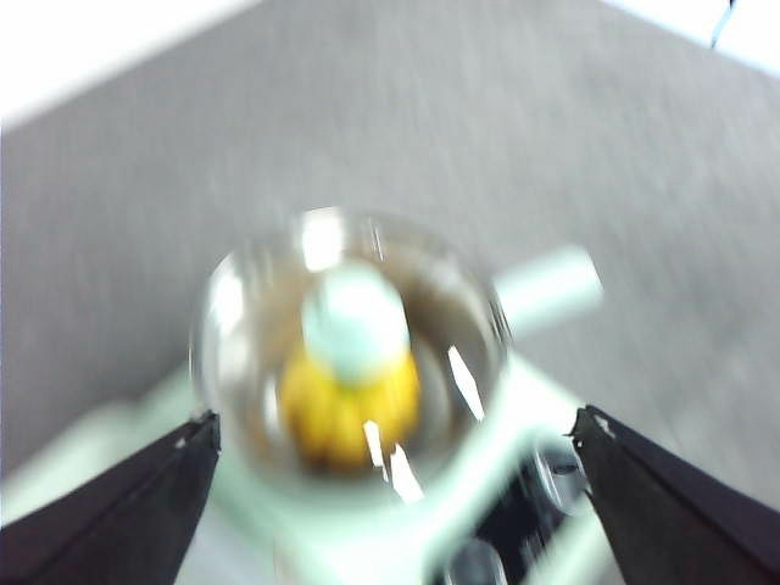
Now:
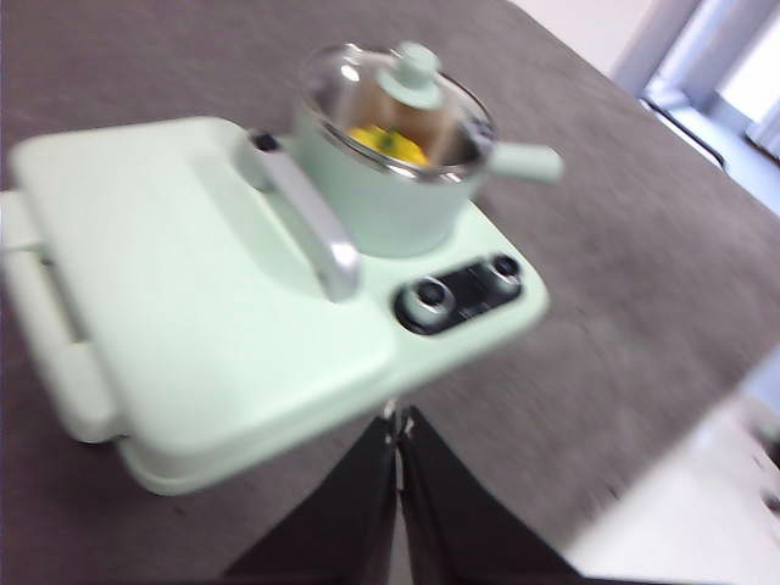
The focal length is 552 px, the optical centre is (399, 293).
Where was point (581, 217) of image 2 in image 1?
[622, 242]
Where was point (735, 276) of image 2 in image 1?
out of view
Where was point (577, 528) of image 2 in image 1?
out of view
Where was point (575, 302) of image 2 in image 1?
[656, 394]
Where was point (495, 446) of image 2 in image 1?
out of view
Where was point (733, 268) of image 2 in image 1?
out of view
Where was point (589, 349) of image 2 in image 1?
hidden
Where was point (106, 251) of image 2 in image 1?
out of view
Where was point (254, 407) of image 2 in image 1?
out of view
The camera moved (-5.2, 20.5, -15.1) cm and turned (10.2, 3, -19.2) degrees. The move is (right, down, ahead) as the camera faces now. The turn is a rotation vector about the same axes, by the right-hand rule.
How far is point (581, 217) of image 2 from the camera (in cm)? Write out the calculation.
In image 1: (622, 242)
Lens distortion: small
With the camera's turn undone = (622, 242) rotated by (-10.2, -3, 19.2) degrees = (580, 410)
Shift in y = 410 - 217 = 193 px
Pixels from centre = 410 - 293 = 117 px
Depth = (focal length * move down - pixels from centre * move ahead) / shift = (552 * 20.5 - 117 * (-15.1)) / 193 = (11316 - (-1766.7)) / 193 = 13082.7 / 193 = 67.8 cm
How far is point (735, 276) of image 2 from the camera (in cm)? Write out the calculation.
In image 1: out of view, so can't triangulate
Depth by eye ~ 69.6 cm
